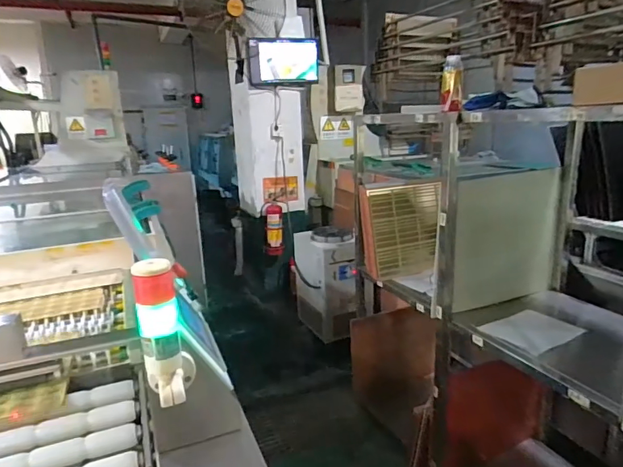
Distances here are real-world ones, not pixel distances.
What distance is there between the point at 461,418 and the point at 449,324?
49.0 cm

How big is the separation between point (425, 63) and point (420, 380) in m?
1.502

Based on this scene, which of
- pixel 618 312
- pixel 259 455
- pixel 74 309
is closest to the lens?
pixel 259 455

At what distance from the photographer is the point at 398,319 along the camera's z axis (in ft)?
7.286

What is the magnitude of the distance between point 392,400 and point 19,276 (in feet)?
5.908

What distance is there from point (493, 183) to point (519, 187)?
9.6cm

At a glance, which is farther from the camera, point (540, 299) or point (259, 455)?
point (540, 299)

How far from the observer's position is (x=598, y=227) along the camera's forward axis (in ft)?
5.658

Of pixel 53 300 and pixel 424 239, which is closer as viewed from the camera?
pixel 53 300

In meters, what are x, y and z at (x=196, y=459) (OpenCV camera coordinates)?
(-0.175, 0.346, 0.671)

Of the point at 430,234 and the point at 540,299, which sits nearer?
the point at 540,299

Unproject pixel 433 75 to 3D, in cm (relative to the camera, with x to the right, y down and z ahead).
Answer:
(50.6, -65.7, 182.0)

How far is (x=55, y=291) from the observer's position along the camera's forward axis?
1.574 m

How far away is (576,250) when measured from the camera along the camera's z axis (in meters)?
1.815

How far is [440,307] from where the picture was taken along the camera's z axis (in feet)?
5.237

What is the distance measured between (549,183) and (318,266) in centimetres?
158.0

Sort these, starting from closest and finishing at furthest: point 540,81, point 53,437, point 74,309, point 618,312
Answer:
point 53,437 < point 540,81 < point 74,309 < point 618,312

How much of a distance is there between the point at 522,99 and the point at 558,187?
0.562 meters

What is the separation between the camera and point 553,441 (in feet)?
6.801

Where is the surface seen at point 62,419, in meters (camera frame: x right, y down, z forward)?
(-0.497, 0.372, 0.877)

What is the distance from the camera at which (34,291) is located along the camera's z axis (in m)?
1.531

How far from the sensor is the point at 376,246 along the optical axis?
2.010m

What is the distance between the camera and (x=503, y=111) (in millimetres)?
1282
